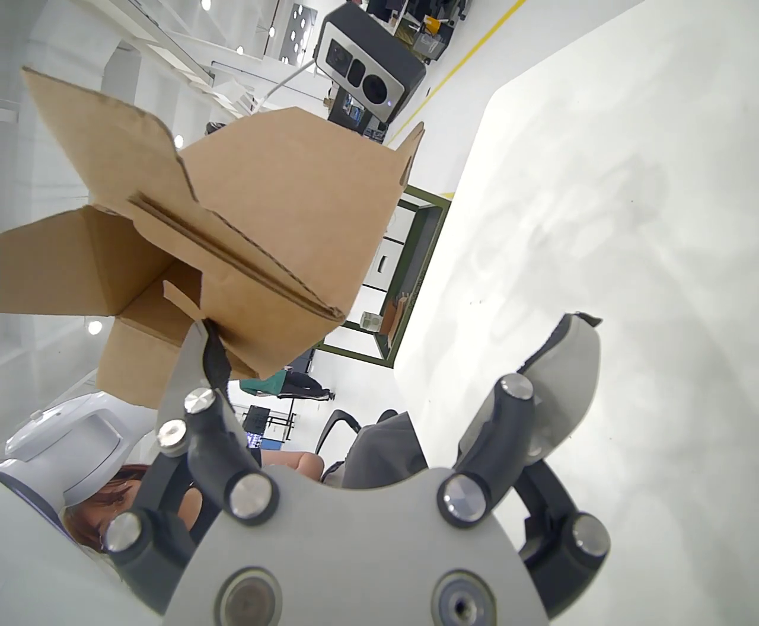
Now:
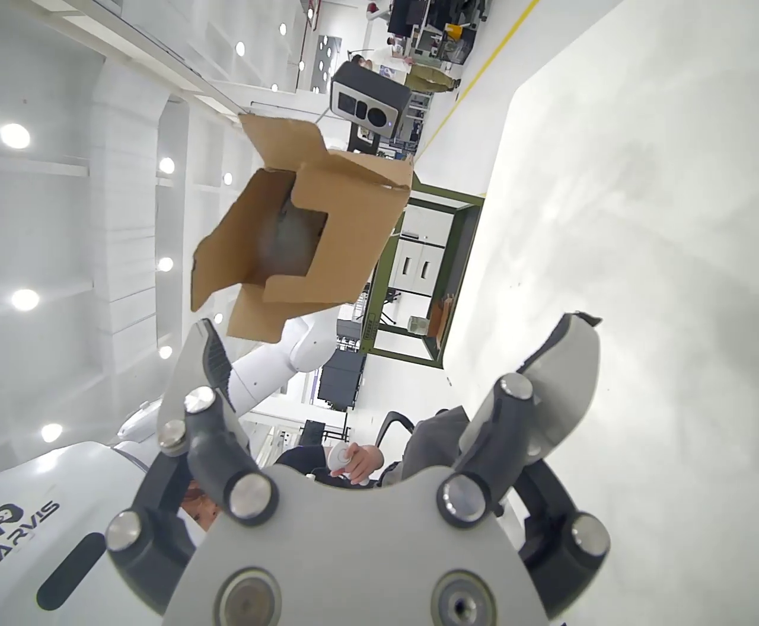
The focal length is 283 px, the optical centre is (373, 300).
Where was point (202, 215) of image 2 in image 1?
hidden
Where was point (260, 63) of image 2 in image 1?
[226, 22]
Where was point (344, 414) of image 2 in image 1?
[290, 401]
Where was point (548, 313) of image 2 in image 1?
[516, 336]
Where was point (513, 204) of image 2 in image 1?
[485, 210]
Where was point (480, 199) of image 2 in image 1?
[445, 200]
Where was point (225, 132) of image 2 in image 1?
[180, 90]
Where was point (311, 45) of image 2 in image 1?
[284, 12]
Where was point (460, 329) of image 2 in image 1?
[417, 336]
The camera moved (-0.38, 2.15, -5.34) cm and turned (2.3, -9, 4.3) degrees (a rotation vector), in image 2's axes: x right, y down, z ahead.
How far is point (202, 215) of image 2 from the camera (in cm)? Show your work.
In image 1: hidden, so can't triangulate
Depth by eye ~ 488.5 cm
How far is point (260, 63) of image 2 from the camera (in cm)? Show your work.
In image 1: (226, 22)
Lens distortion: too large to triangulate
Depth by eye ~ 496.5 cm
